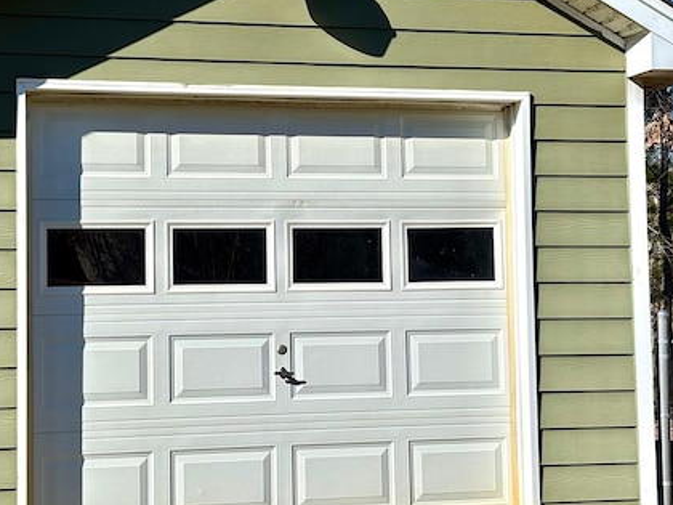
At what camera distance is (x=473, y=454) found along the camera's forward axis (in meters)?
6.41

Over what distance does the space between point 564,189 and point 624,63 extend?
820 mm

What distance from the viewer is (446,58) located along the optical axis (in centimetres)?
632

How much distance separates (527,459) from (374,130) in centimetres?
198

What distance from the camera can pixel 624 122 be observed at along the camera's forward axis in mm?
6561

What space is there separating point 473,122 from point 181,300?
6.30ft

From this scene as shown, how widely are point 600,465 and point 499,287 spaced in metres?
1.11

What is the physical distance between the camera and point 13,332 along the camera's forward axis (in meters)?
5.68

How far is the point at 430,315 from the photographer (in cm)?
641

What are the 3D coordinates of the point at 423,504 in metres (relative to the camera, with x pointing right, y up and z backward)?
(0.48, -1.37, -6.34)

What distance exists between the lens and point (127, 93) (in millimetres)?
5913

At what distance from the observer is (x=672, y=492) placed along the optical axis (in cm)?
640

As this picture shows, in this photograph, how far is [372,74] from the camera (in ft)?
20.4

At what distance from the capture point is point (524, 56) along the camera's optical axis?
254 inches

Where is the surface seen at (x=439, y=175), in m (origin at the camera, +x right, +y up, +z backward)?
(0.58, 0.43, -6.46)

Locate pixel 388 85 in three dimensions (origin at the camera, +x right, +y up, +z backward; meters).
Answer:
(0.28, 0.90, -6.24)

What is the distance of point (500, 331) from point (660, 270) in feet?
39.1

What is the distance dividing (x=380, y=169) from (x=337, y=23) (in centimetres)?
83
